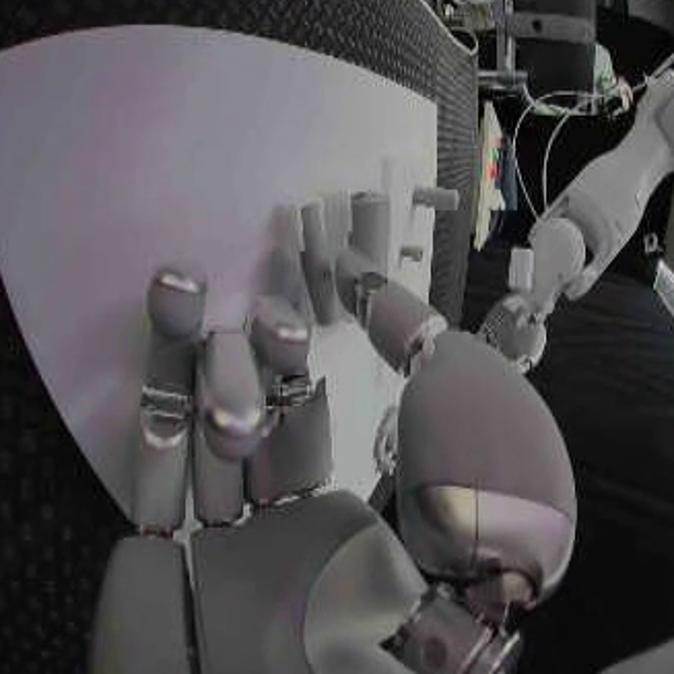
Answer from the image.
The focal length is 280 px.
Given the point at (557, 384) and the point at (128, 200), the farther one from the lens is the point at (557, 384).
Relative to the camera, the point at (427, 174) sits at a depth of 286 mm.
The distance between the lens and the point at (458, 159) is 407 mm.
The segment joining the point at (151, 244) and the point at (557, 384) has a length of 1548 mm.
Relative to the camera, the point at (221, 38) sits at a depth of 81 mm.
